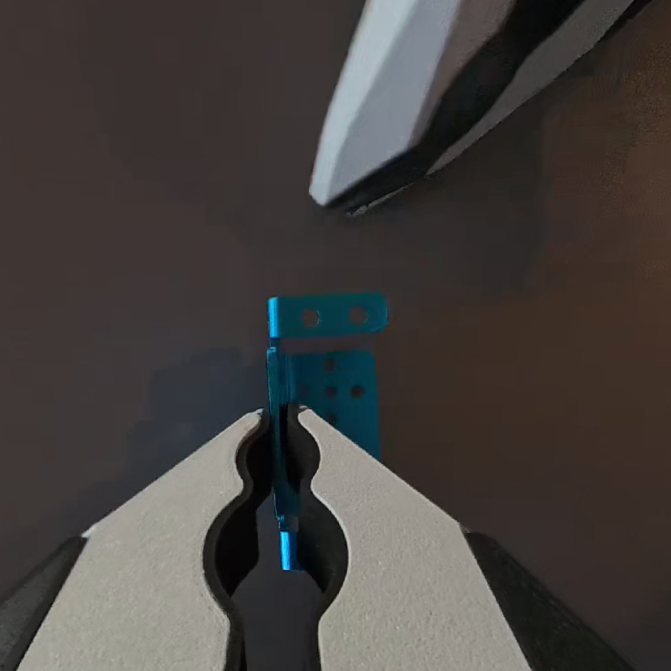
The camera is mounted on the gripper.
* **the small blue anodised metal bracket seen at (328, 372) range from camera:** 15.5 cm.
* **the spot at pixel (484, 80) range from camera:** 16.0 cm.
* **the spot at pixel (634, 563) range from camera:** 17.5 cm.
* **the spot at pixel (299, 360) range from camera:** 15.2 cm.
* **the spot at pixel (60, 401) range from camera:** 16.5 cm.
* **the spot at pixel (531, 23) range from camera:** 15.7 cm.
